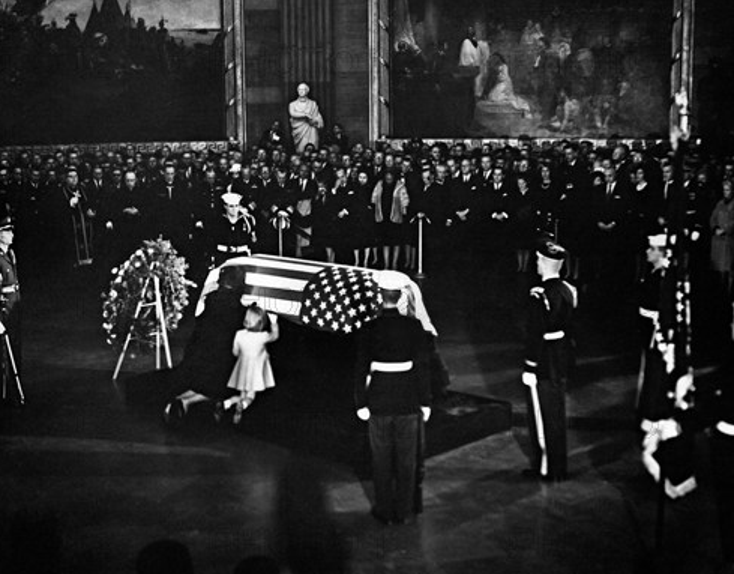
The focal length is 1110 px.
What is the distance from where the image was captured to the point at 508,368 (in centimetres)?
1137

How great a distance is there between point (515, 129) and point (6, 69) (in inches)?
360

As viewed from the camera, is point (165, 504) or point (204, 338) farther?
point (204, 338)

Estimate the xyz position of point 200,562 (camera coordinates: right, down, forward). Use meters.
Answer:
(-1.05, 1.73, 6.99)

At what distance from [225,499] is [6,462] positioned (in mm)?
2064

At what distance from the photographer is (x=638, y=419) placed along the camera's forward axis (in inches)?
367

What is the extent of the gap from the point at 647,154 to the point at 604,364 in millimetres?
6282

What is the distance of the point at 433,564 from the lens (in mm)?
6976

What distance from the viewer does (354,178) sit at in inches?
655

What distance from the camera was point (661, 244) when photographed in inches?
335

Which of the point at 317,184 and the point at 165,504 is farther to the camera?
the point at 317,184

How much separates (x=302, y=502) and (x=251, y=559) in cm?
216

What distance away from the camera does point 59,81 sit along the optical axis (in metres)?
20.0

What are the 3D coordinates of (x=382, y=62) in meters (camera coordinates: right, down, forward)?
(0.27, -4.09, 20.18)

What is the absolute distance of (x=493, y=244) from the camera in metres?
16.2

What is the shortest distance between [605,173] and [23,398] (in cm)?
860

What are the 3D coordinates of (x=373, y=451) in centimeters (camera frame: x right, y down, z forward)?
(4, 113, 766)

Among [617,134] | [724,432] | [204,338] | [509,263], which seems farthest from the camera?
[617,134]

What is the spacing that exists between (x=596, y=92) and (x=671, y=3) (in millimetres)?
1914

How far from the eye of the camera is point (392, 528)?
7.56 m

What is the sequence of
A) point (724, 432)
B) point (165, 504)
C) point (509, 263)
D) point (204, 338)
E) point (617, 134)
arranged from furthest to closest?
point (617, 134) → point (509, 263) → point (204, 338) → point (165, 504) → point (724, 432)

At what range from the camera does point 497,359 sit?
11726 mm

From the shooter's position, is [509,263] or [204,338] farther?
[509,263]
